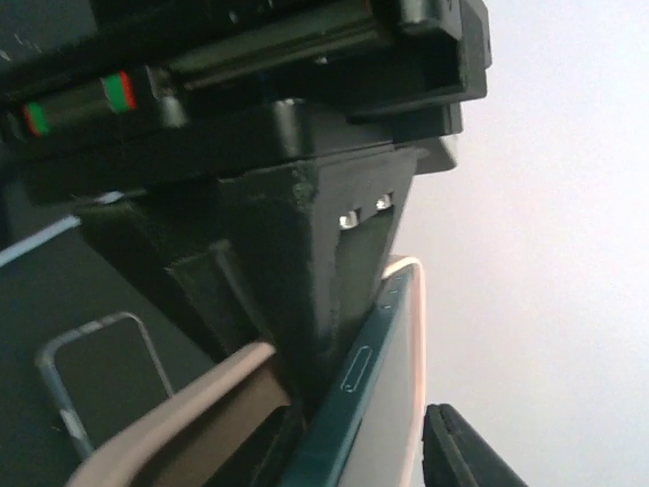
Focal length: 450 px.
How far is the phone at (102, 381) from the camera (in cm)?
31.3
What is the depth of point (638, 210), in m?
0.471
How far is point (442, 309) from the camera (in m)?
0.570
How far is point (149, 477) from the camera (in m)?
0.064
